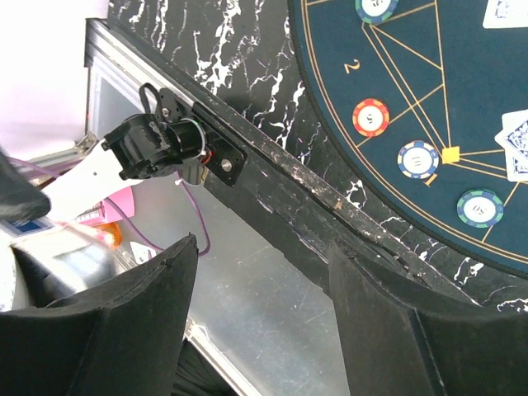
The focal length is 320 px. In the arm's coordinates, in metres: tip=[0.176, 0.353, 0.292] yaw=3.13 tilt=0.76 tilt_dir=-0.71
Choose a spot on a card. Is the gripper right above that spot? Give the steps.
Card: at (505, 14)
Spot straight below the gripper: (408, 140)
Offset right in the picture: about 0.060 m
Offset up in the picture: about 0.116 m
Picture right, in the arm's axes = (cos(yaw), sin(yaw)) = (cos(3.13), sin(3.13)) = (-1.000, 0.012)
Picture up, in the arm's axes = (-sin(yaw), cos(yaw)) = (-0.012, -1.000)
Move = offset right * picture right + offset up * picture up = 0.060 * (-1.000, 0.012) + 0.116 * (-0.012, -1.000) = (-0.061, -0.115) m
Target = tip + move = (0.176, 0.353) + (-0.061, -0.115) = (0.115, 0.238) m
Distance to move = sqrt((-0.061)^2 + (-0.115)^2) = 0.130 m
Lined up (within 0.02 m)? 0.130 >= 0.02, so no
